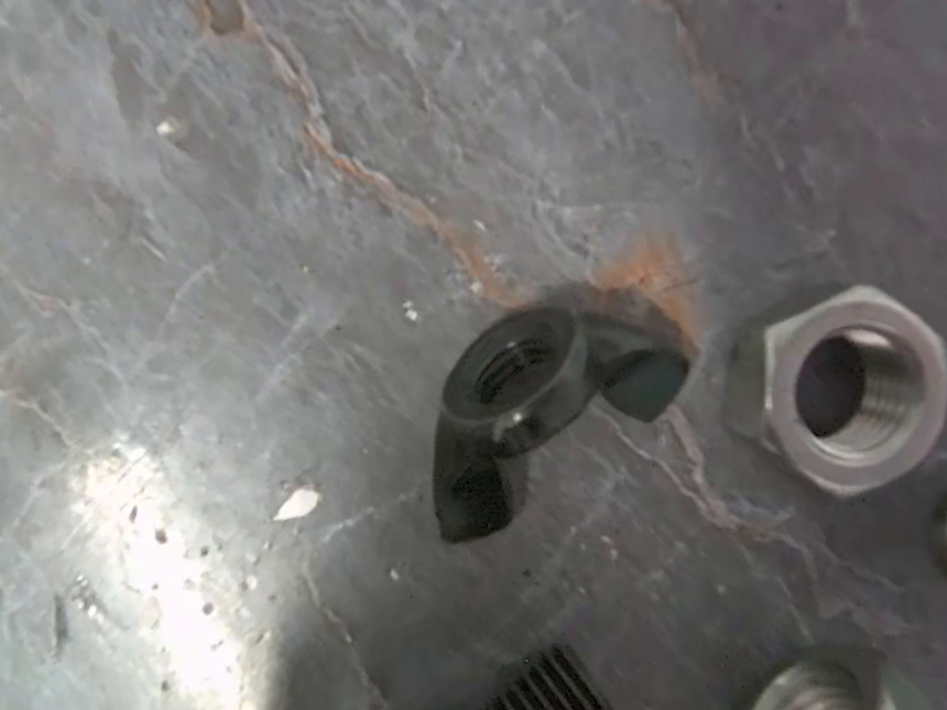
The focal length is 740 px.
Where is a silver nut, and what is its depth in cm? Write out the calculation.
Location: (863, 444)
Edges: (757, 325), (933, 445)
Apparent size = √((933 - 757)² + (445 - 325)²) = 213 px
True size ≈ 2.7 cm
Distance = focal length × true size / apparent size = 740 × 2.7 / 213 = 9.4 cm
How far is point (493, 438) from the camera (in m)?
0.093
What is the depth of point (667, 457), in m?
0.107
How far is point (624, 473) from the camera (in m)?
0.107
